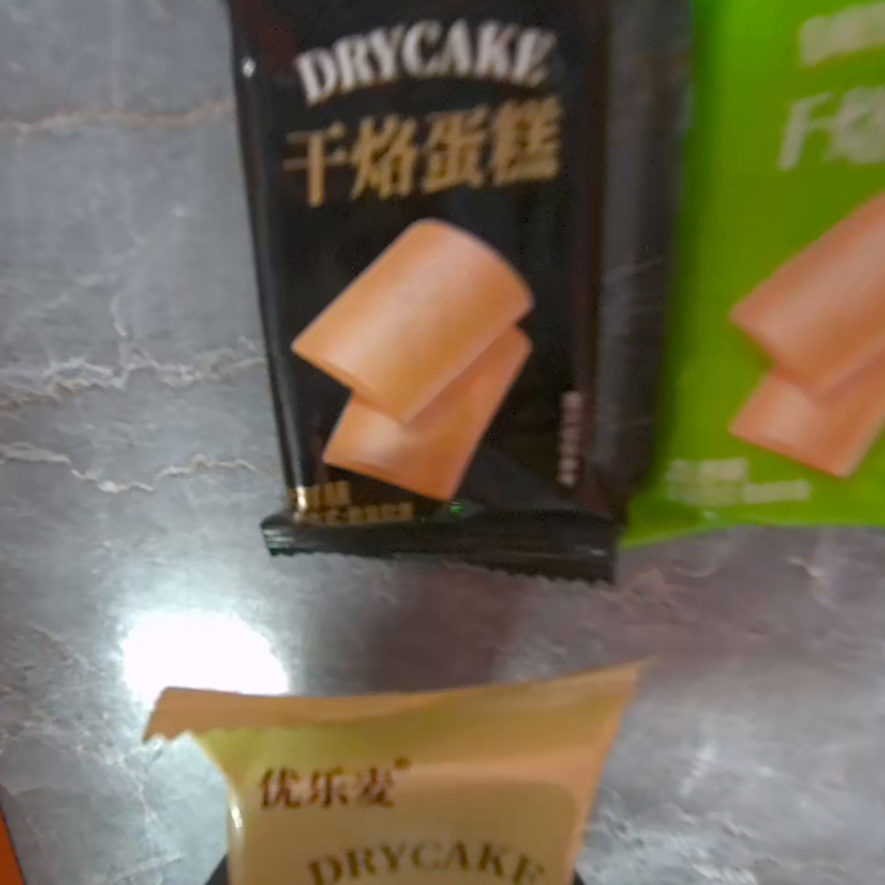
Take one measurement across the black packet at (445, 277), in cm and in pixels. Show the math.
True size ≈ 4.2 cm
Endpoints: (258, 281), (600, 275)
Size in the image = √((600 − 258)² + (281 − 275)²) = 342 px
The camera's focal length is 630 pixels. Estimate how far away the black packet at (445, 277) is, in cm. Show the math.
Depth = focal length × true size ÷ size in the image = 630 × 4.2 ÷ 342 = 7.7 cm
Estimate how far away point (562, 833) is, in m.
0.081
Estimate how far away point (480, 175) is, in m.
0.074
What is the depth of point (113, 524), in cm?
10.6
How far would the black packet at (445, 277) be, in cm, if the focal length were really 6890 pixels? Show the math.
Depth = focal length × true size ÷ size in the image = 6890 × 4.2 ÷ 342 = 84.6 cm
